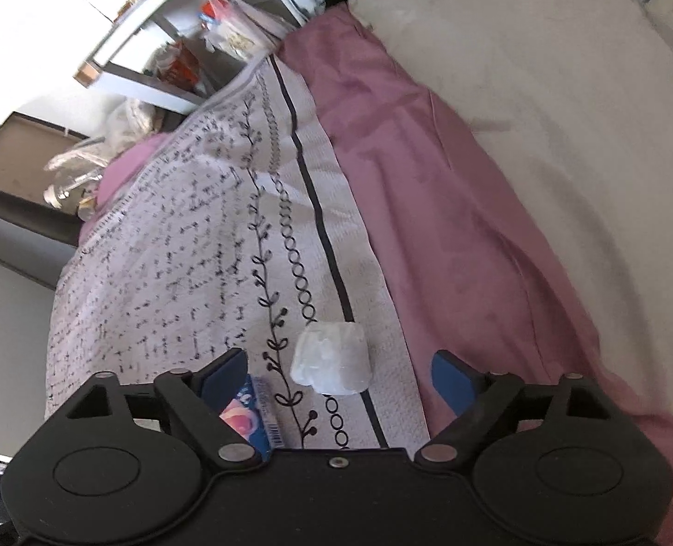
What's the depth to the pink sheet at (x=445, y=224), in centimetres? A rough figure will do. Looking through the camera, the pink sheet at (x=445, y=224) is about 18 cm away.
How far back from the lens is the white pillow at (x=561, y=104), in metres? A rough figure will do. The distance from the camera to the white pillow at (x=561, y=104) is 0.19 m.
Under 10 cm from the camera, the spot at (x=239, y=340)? No
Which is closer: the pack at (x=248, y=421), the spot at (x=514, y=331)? In this photo, of the pack at (x=248, y=421) and the spot at (x=514, y=331), the one closer to the camera is the spot at (x=514, y=331).
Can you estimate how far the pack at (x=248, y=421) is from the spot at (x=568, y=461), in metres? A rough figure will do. Straight-line distance, the spot at (x=568, y=461) to the pack at (x=248, y=421): 0.19 m.
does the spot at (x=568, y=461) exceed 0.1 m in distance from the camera No
